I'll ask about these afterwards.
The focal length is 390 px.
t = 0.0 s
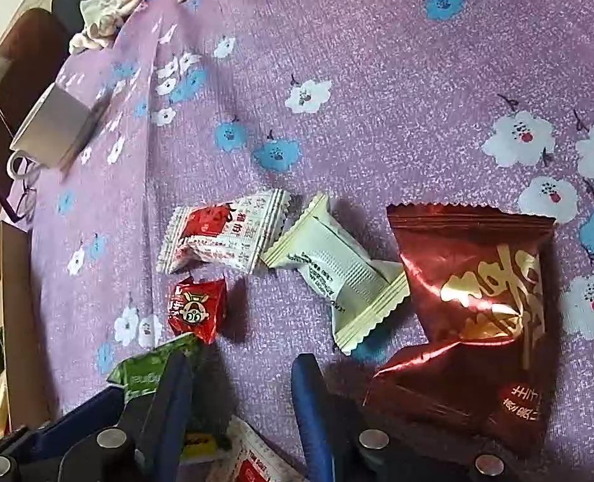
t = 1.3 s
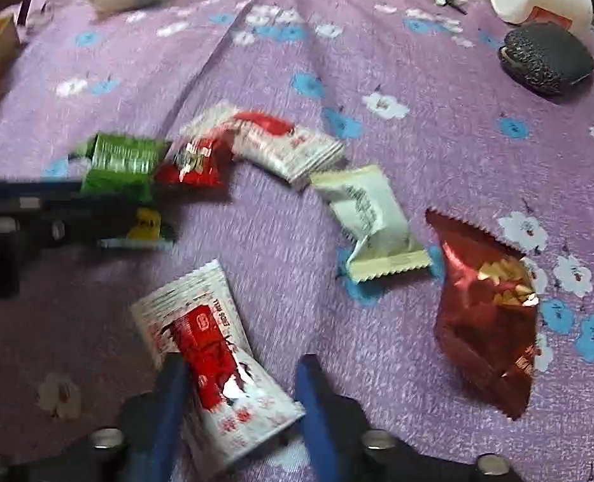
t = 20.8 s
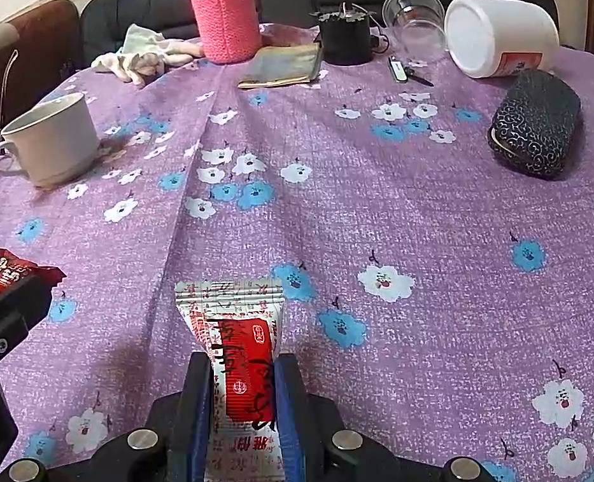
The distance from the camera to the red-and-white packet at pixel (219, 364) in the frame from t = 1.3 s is 12.2 cm.
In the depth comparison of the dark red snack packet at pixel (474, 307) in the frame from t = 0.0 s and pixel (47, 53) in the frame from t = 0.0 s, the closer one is the dark red snack packet at pixel (474, 307) in the frame from t = 0.0 s.
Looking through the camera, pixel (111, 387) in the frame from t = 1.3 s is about 11.9 cm away.
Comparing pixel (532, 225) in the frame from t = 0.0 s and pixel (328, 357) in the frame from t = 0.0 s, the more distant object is pixel (328, 357) in the frame from t = 0.0 s.
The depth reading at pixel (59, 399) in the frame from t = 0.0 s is 22.6 cm.
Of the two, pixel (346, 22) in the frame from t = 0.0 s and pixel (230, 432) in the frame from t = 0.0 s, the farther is pixel (346, 22) in the frame from t = 0.0 s.
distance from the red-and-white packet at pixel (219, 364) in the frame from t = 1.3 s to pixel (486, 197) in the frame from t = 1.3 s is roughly 15.0 cm
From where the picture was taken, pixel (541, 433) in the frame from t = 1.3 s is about 11.5 cm away.
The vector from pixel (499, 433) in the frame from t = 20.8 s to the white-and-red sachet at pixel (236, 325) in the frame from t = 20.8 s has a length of 11.5 cm.
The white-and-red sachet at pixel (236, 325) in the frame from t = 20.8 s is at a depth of 12.5 cm.
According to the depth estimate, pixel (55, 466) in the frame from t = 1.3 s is 6.1 cm from the camera.
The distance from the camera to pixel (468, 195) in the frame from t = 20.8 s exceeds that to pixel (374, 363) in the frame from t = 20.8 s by 6.7 cm.
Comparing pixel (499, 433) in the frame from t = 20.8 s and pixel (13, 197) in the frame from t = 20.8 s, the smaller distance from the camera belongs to pixel (499, 433) in the frame from t = 20.8 s.
